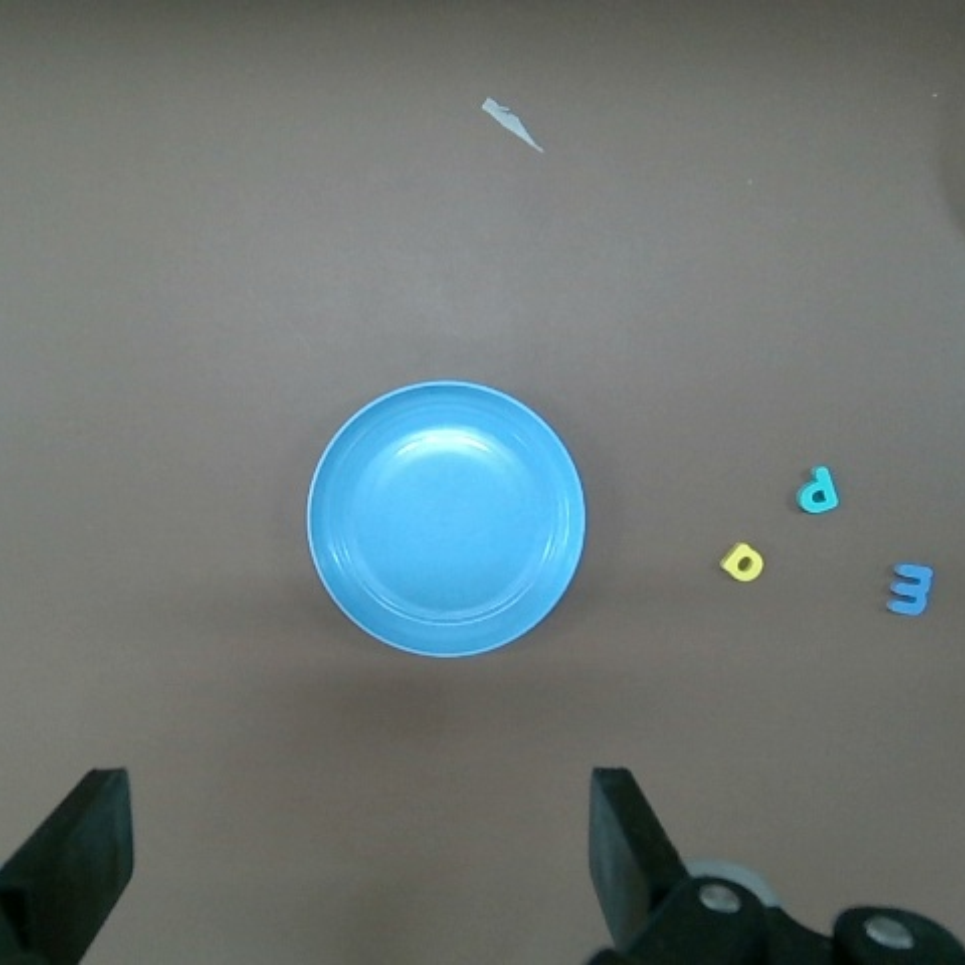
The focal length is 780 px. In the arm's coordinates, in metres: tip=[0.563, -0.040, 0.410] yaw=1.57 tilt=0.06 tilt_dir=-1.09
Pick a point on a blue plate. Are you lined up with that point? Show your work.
Blue plate: pixel (443, 501)
Where the gripper would land: (429, 510)
Gap right in the picture ≈ 0.010 m
Gap up in the picture ≈ 0.007 m
Picture right, in the arm's axes = (cos(yaw), sin(yaw)) = (cos(1.57), sin(1.57)) = (0.001, 1.000)
Picture up, in the arm's axes = (-sin(yaw), cos(yaw)) = (-1.000, 0.001)
Move = gap right · picture right + gap up · picture up = 0.010 · (0.001, 1.000) + 0.007 · (-1.000, 0.001) = (-0.007, 0.010) m
Goal = tip + move = (0.563, -0.040) + (-0.007, 0.010) = (0.556, -0.030) m
Distance to move = √((-0.007)² + 0.010²) = 0.012 m
Lined up (within 0.02 m)? 0.012 < 0.02, so yes
